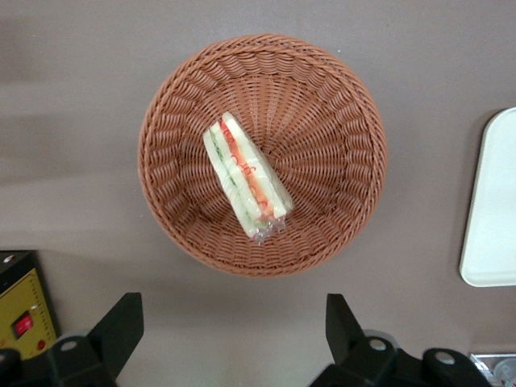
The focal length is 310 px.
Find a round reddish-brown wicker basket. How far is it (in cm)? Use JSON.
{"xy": [339, 122], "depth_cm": 38.7}
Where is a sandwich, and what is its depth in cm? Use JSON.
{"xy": [246, 182], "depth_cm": 32.6}
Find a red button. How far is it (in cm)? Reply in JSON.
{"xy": [25, 318], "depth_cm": 44.1}
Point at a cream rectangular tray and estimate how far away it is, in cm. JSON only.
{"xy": [493, 210], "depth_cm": 44.1}
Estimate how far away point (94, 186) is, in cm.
43.5
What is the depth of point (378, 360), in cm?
9.5
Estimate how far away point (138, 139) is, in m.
0.412
